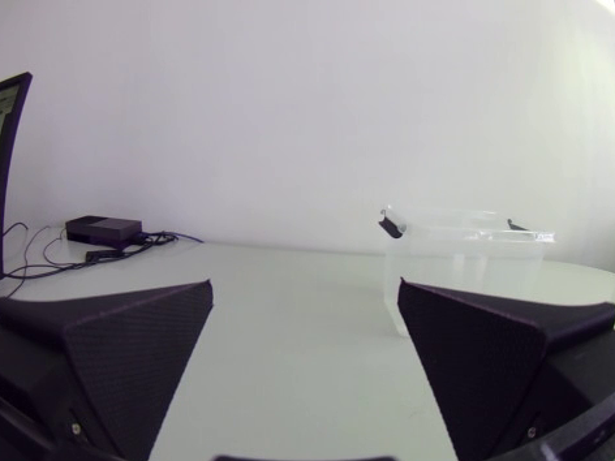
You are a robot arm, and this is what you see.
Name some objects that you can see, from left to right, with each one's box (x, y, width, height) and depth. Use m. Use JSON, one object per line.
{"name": "black box", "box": [65, 216, 77, 33], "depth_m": 0.676}
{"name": "clear plastic container", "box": [380, 206, 174, 130], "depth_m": 0.364}

